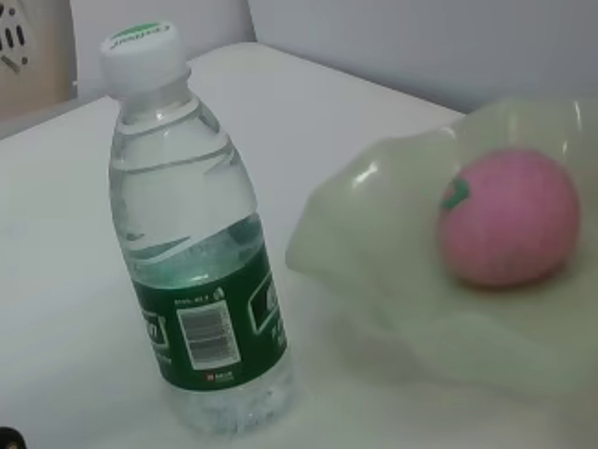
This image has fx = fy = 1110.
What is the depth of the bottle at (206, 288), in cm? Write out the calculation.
True size: about 18.0 cm
Edge pixels: (132, 27), (247, 431)
Size in the image = sqrt((247 - 132)^2 + (431 - 27)^2) = 420 px
Depth = focal length * true size / size in the image = 1110 * 18.0 / 420 = 47.6 cm
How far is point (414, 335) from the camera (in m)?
0.459
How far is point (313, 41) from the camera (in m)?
0.862
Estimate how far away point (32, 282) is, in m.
0.682
